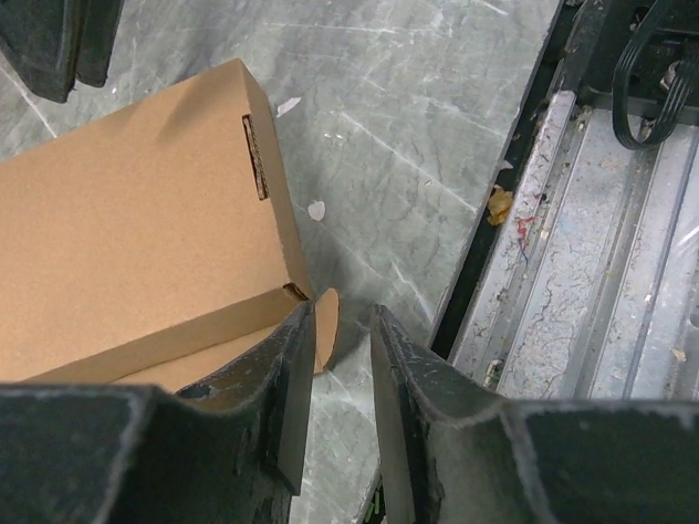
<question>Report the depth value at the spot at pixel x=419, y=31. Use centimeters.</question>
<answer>roughly 23.8 cm</answer>
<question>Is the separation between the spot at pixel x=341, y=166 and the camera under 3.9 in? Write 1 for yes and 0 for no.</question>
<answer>0</answer>
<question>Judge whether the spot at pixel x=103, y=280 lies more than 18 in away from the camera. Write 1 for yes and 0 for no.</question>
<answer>0</answer>
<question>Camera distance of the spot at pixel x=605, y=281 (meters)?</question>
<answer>roughly 0.167 m</answer>
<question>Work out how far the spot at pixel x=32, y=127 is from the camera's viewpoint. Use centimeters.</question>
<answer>roughly 29.0 cm</answer>
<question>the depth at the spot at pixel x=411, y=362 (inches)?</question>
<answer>roughly 3.9 in</answer>
